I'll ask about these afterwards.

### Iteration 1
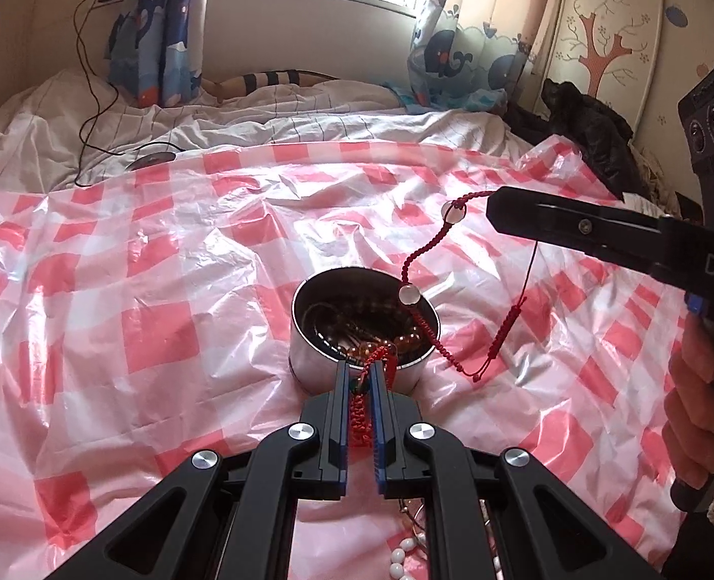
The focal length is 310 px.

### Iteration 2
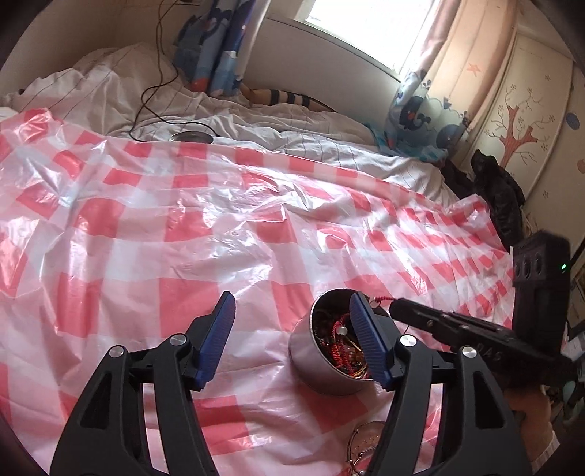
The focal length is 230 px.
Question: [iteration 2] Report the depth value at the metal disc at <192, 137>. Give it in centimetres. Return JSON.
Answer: {"estimate_cm": 42.2}

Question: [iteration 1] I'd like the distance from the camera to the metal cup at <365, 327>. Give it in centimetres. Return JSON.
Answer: {"estimate_cm": 23.6}

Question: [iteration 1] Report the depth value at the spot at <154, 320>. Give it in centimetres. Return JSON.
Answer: {"estimate_cm": 19.2}

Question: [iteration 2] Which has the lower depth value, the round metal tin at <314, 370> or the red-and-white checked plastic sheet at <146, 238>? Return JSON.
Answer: {"estimate": "round metal tin"}

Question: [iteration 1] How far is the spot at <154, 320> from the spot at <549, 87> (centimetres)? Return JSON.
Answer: {"estimate_cm": 128.5}

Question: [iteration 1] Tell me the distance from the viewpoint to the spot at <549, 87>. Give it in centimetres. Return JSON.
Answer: {"estimate_cm": 79.0}

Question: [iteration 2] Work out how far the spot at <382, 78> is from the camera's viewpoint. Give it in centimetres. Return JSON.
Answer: {"estimate_cm": 85.4}

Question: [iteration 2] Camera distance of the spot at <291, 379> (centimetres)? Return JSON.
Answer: {"estimate_cm": 16.7}

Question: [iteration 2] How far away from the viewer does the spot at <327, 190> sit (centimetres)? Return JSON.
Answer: {"estimate_cm": 44.0}

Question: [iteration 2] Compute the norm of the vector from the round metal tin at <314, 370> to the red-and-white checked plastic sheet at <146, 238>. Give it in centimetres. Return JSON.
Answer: {"estimate_cm": 20.8}

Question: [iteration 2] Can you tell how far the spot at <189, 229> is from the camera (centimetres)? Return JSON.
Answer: {"estimate_cm": 23.6}

